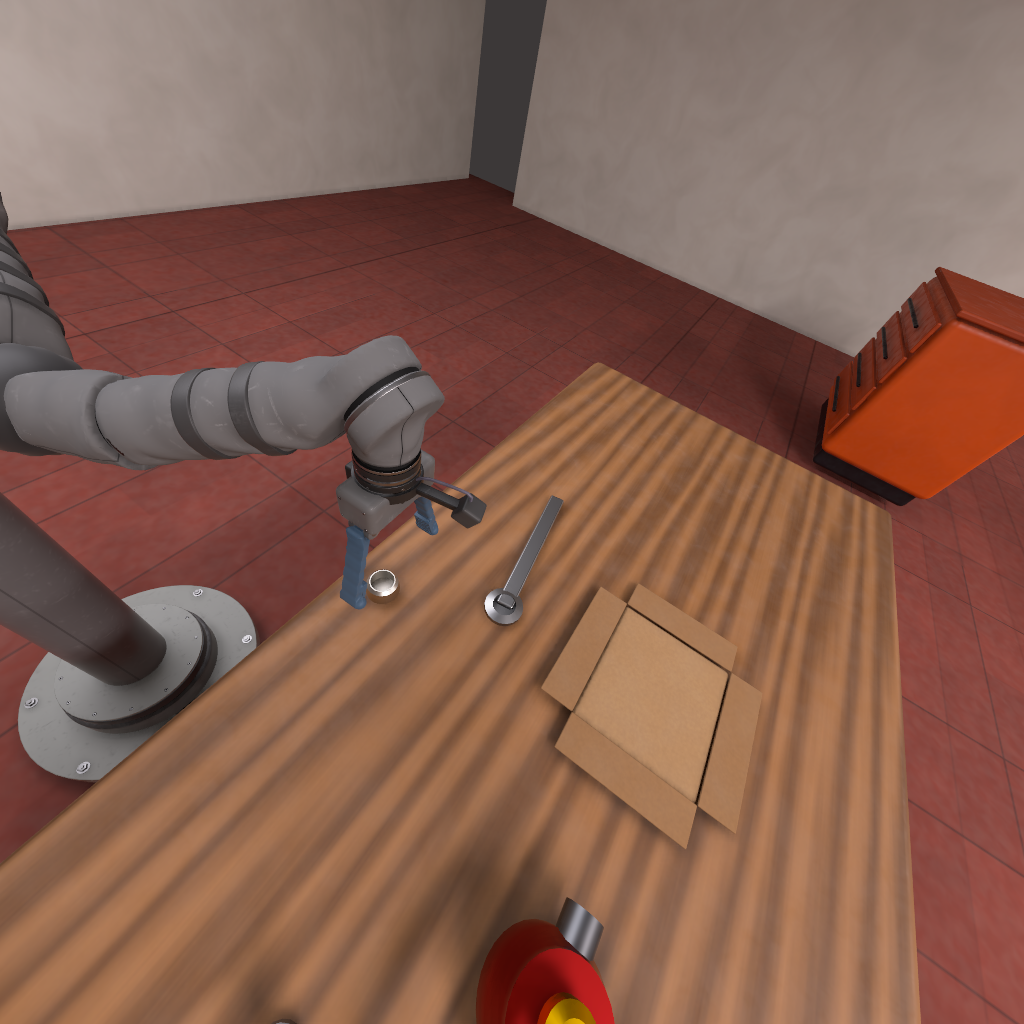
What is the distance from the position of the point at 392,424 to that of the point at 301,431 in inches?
3.09

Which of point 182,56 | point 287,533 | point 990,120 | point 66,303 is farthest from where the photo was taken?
point 990,120

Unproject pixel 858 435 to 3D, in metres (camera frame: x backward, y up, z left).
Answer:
(-2.310, 0.432, -1.959)

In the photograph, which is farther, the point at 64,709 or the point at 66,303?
the point at 66,303

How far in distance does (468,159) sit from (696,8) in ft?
9.175

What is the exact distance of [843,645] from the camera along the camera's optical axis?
2.349 ft

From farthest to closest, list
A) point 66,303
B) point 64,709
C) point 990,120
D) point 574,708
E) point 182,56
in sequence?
point 990,120, point 182,56, point 66,303, point 64,709, point 574,708

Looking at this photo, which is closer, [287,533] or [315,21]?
[287,533]

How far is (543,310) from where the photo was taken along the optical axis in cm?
329.4

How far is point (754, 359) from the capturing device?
11.568 ft

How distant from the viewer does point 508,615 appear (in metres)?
0.611

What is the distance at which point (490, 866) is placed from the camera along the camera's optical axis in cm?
43.6

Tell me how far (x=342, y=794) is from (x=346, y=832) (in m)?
0.035

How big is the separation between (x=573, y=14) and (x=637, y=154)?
124.9cm

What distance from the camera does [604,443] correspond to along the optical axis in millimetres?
943

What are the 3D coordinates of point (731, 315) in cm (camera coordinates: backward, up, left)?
(-409.6, 196.9, -219.9)

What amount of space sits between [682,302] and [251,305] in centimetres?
371.8

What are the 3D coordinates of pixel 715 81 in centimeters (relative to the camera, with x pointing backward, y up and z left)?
(-349.5, 368.1, -174.0)

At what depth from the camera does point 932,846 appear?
133.9 centimetres

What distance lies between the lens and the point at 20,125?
7.638 feet

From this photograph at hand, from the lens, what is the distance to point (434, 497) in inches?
15.79

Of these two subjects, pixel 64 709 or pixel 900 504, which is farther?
pixel 900 504

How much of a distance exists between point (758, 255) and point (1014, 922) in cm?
474.1
